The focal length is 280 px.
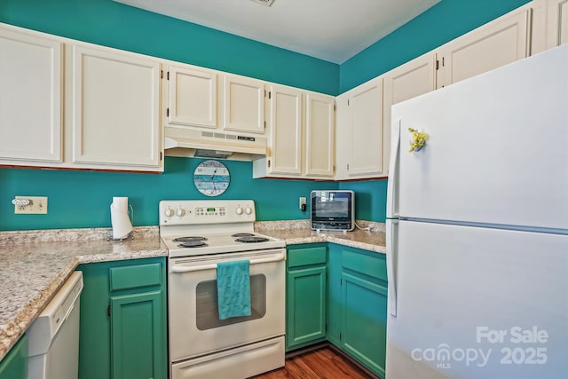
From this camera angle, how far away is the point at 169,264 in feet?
5.37

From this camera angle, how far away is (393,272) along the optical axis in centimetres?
140

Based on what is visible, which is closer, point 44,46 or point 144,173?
point 44,46

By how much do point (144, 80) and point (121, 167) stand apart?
60 cm

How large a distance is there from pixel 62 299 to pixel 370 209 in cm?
223

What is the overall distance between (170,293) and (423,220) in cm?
142

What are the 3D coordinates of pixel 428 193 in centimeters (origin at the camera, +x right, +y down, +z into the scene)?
(64, 2, 125)

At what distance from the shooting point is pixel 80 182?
6.38ft

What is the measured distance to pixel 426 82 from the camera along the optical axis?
1.84m

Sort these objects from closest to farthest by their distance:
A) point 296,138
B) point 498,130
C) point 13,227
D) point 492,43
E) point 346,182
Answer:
point 498,130
point 492,43
point 13,227
point 296,138
point 346,182

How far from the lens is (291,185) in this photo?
2746mm

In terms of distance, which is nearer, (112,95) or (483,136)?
(483,136)

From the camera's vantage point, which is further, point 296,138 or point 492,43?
point 296,138

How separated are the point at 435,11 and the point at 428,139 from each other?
1.47 m

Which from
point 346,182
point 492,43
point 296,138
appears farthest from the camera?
point 346,182

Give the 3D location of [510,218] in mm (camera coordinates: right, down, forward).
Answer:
(792, 102, 986)

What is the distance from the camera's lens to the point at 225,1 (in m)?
2.05

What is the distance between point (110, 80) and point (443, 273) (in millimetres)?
2145

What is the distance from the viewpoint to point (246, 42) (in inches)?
99.9

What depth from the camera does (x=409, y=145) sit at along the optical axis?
133 centimetres

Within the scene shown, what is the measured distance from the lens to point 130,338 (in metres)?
1.58

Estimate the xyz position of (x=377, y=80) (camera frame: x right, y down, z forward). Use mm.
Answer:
(725, -845, 2186)

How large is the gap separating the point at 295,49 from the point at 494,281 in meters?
2.49
